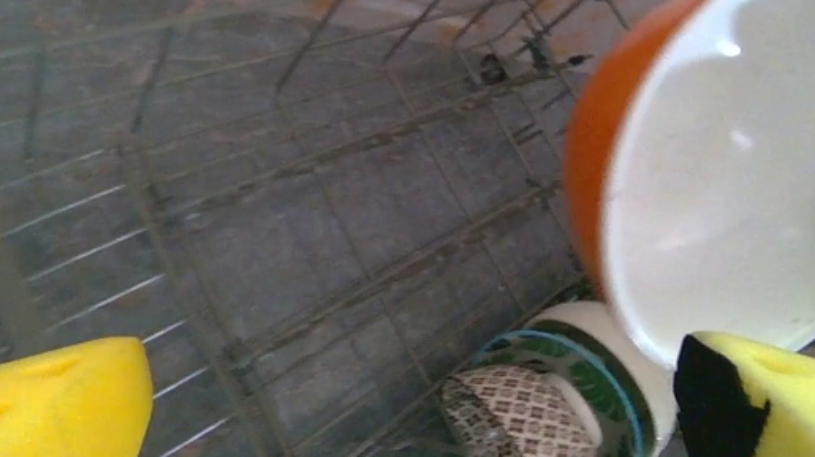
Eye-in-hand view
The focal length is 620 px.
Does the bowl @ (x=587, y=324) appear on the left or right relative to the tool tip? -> right
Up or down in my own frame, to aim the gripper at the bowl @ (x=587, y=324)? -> down
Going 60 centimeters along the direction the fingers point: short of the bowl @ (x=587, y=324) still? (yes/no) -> no
